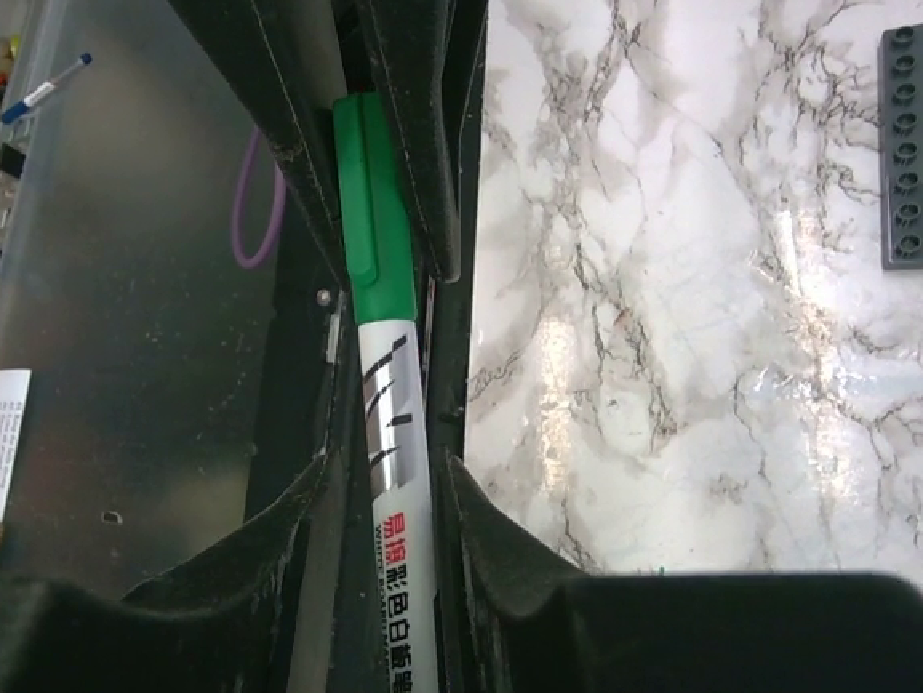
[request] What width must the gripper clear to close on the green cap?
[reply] ~0.4 inches.
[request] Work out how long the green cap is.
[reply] ~1.5 inches.
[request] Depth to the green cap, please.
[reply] ~4.1 inches.
